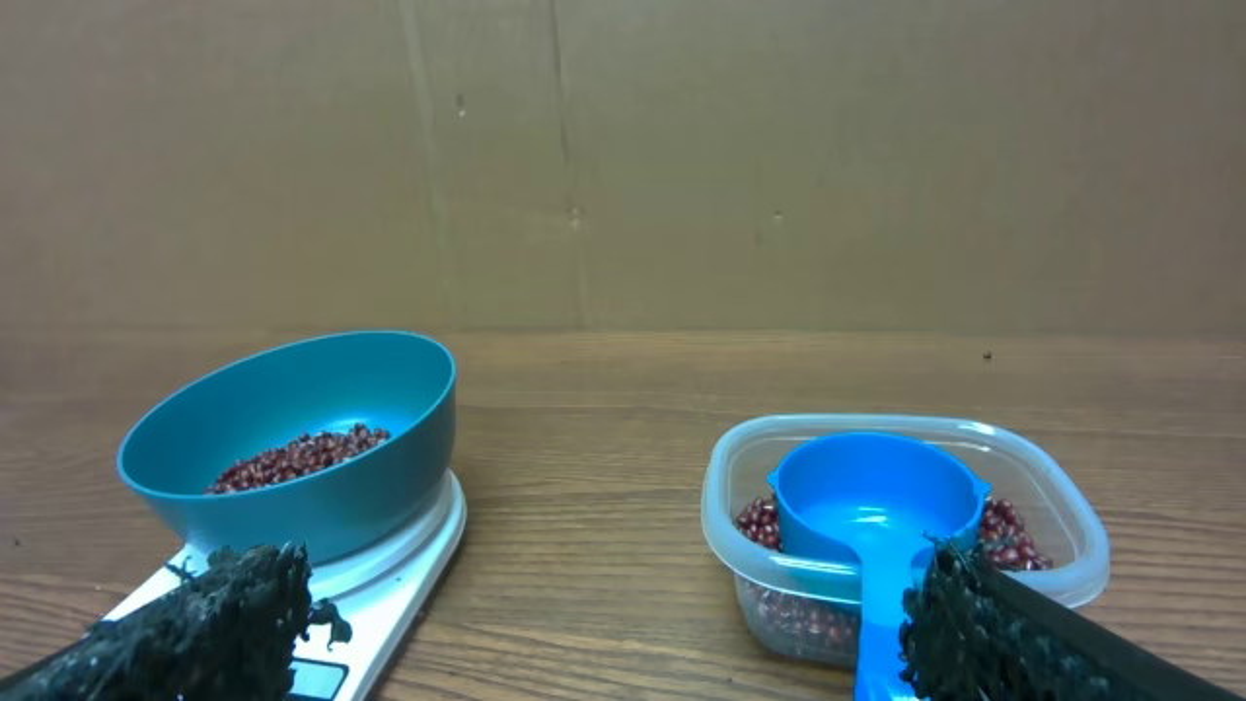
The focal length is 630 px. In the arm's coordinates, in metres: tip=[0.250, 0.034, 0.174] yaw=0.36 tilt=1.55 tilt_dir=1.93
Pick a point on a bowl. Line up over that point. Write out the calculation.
Bowl: at (294, 458)
Spot straight below the gripper: below the picture
Offset right in the picture: about -0.204 m
Offset up in the picture: about 0.239 m
Picture right, in the arm's axes = (cos(yaw), sin(yaw)) = (cos(0.36), sin(0.36)) = (0.936, 0.352)
Picture up, in the arm's axes = (-sin(yaw), cos(yaw)) = (-0.352, 0.936)
Move = offset right * picture right + offset up * picture up = -0.204 * (0.936, 0.352) + 0.239 * (-0.352, 0.936) = (-0.275, 0.152) m
Target = tip + move = (0.250, 0.034) + (-0.275, 0.152) = (-0.025, 0.186) m
Length of the move = sqrt((-0.275)^2 + 0.152^2) = 0.314 m
Lined up to begin with (within 0.02 m)? 0.314 >= 0.02, so no
